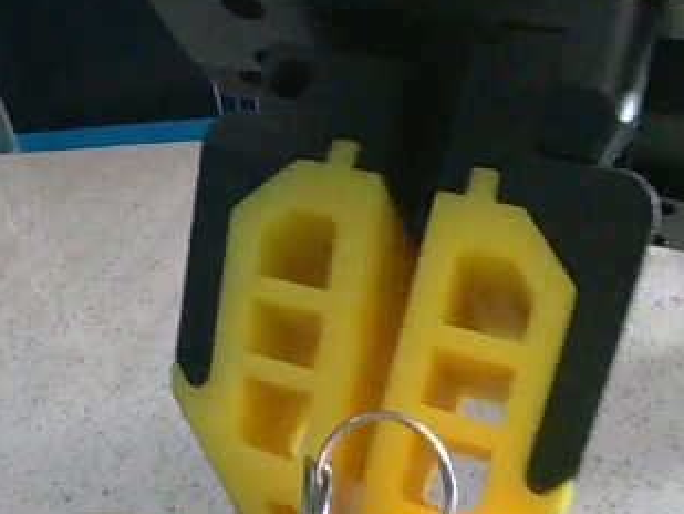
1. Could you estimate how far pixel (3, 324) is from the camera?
approximately 52.5 centimetres
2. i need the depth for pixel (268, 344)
approximately 11.7 centimetres
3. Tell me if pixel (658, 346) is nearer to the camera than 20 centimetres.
no
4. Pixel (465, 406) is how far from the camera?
approximately 11.2 centimetres
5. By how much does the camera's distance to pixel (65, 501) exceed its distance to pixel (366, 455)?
approximately 27.0 centimetres
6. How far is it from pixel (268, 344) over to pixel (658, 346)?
approximately 32.9 centimetres
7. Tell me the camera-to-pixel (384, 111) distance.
approximately 11.2 centimetres
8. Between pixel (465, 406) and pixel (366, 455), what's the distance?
approximately 1.4 centimetres
